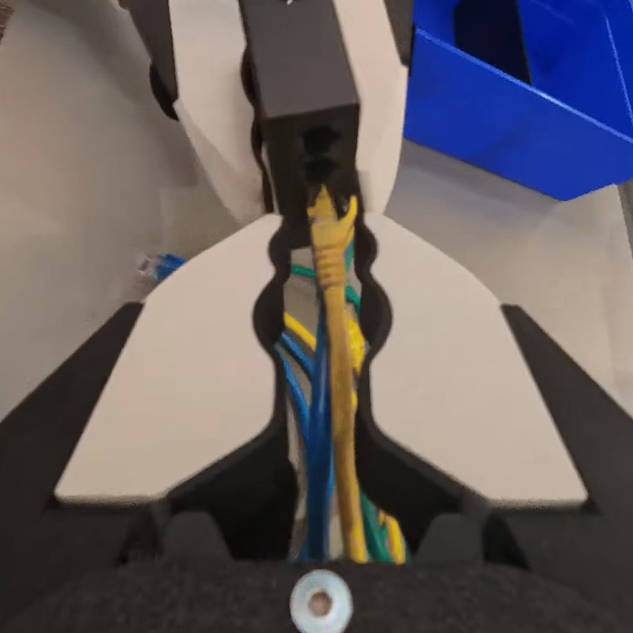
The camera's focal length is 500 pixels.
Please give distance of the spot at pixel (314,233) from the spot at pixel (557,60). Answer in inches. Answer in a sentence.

Measured point to point, the spot at pixel (314,233) and the spot at pixel (557,60) are 21.1 in apart.

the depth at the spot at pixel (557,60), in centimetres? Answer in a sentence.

The spot at pixel (557,60) has a depth from the camera of 52.0 cm.

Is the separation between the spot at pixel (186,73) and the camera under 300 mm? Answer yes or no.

Yes.

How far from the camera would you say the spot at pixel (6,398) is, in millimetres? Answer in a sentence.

The distance from the camera to the spot at pixel (6,398) is 236 mm.

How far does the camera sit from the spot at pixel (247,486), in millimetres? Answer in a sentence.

Looking through the camera, the spot at pixel (247,486) is about 74 mm away.

